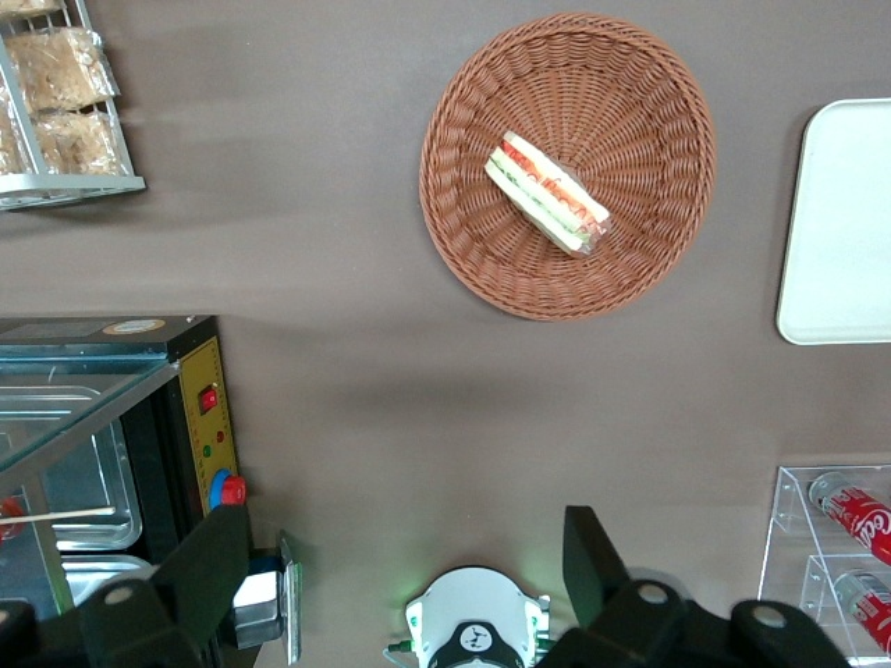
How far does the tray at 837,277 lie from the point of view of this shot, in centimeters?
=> 61.5 cm
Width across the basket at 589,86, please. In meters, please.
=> 0.291 m
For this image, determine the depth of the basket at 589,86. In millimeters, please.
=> 550 mm
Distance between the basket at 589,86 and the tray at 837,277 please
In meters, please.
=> 0.361 m
